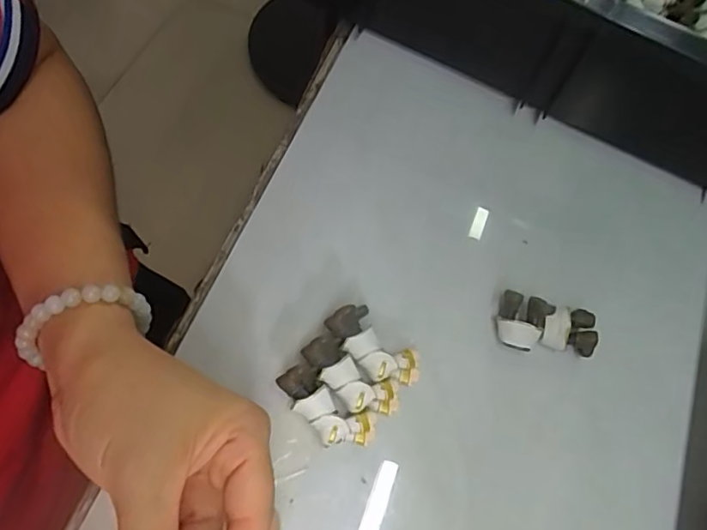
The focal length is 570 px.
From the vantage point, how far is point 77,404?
20.4 centimetres

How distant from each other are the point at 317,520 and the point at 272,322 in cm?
9.8

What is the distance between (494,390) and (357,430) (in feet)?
0.268

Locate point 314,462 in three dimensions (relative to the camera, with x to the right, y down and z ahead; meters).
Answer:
(-0.018, 0.093, 0.265)

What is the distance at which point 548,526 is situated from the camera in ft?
0.891

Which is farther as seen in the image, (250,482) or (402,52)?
(402,52)

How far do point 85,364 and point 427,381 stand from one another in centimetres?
15.9

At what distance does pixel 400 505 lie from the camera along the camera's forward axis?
26.1cm

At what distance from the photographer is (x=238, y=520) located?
20.1 cm

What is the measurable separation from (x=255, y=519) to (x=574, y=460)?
6.63 inches

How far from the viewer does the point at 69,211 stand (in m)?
0.274

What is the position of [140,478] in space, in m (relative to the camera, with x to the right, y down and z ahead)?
(-0.074, 0.074, 0.197)

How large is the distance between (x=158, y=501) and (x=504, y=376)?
0.593 ft

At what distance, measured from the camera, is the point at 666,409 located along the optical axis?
0.294 metres

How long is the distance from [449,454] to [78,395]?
0.559 feet

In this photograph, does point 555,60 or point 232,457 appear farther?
point 555,60

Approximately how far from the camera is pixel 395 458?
0.883 ft

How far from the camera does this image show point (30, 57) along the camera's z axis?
0.986 ft

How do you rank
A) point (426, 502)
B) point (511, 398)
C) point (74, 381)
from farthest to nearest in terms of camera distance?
point (511, 398) → point (426, 502) → point (74, 381)

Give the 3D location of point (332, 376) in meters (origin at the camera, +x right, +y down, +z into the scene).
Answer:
(-0.010, 0.052, 0.264)

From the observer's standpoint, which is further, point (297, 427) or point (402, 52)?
point (402, 52)

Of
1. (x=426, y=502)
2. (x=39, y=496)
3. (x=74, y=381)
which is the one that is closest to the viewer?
(x=74, y=381)

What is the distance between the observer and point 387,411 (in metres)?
0.272
